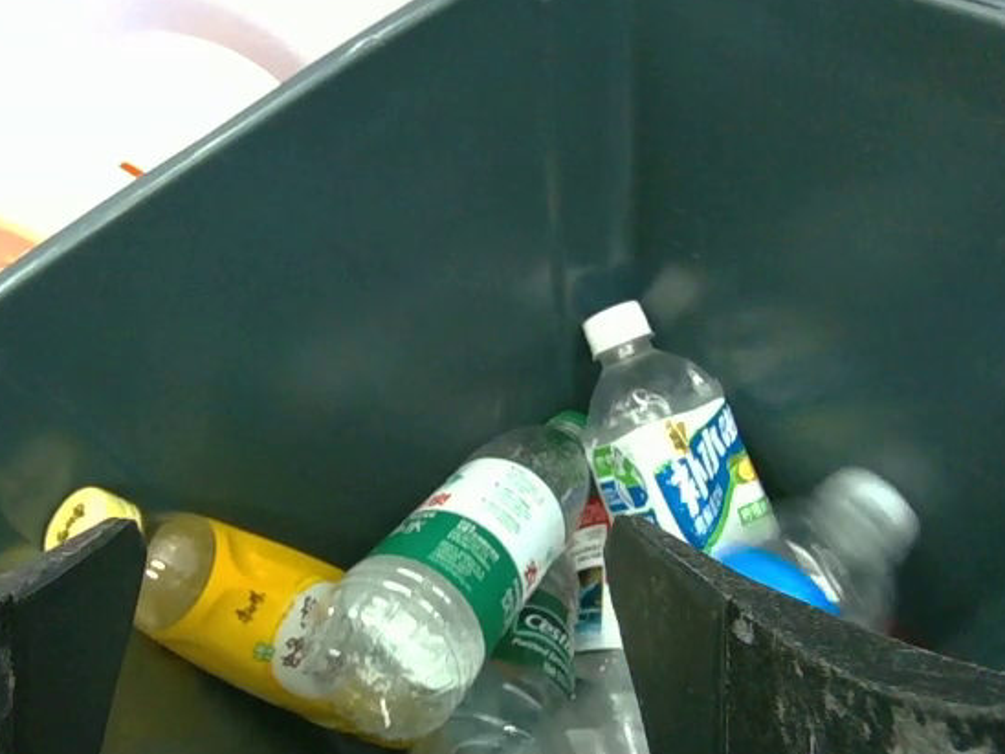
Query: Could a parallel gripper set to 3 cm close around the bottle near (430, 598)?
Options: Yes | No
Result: No
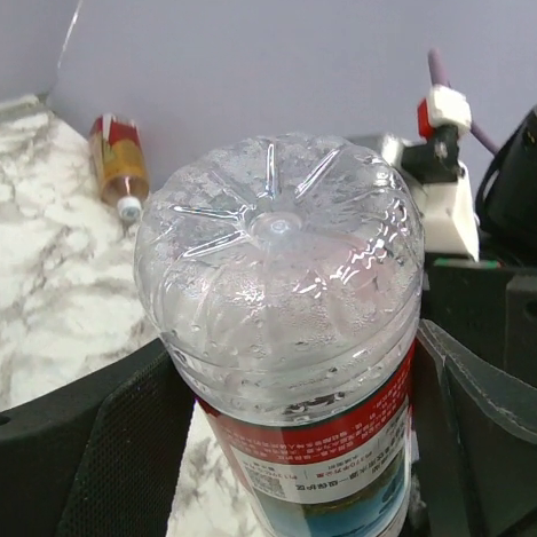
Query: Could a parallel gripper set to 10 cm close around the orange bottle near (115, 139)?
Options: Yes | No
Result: Yes
